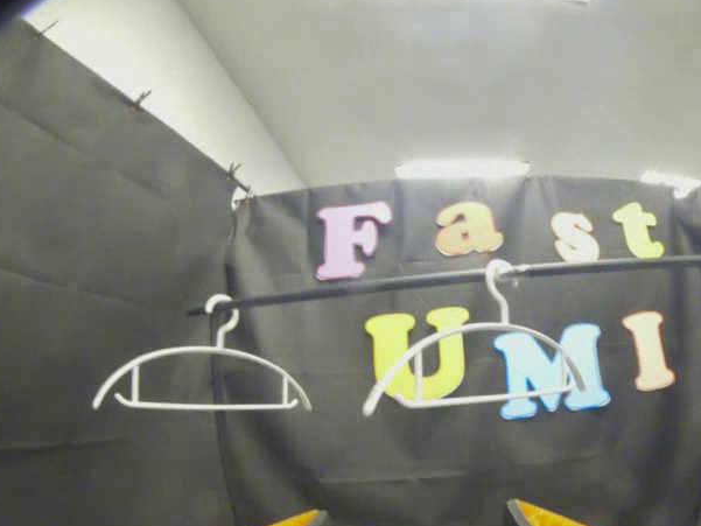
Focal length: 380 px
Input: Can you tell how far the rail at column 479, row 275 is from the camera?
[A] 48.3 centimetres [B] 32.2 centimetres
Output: A
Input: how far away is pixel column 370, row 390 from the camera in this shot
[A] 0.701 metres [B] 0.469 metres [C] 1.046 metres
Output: C
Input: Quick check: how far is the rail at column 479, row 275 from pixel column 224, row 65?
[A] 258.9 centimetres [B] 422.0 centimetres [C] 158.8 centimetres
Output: A
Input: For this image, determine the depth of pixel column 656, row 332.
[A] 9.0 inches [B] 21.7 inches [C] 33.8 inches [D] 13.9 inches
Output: C
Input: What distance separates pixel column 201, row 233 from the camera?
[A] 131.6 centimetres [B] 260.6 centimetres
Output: A
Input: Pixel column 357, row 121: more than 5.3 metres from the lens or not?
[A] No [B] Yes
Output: A
